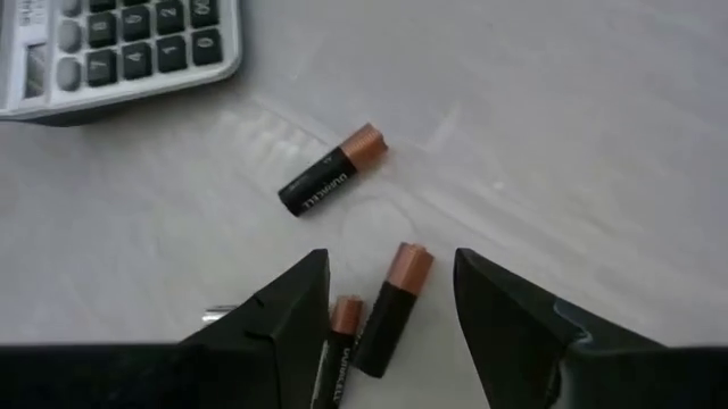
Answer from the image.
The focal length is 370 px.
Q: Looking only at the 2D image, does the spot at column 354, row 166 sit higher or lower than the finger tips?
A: The spot at column 354, row 166 is higher in the 2D image.
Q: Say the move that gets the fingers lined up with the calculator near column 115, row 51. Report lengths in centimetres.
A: Adjust 13.4 centimeters left and 6.3 centimeters up.
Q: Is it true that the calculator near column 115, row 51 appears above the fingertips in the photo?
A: Yes.
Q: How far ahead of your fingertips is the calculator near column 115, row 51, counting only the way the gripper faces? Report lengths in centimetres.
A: 10.2 centimeters or so.
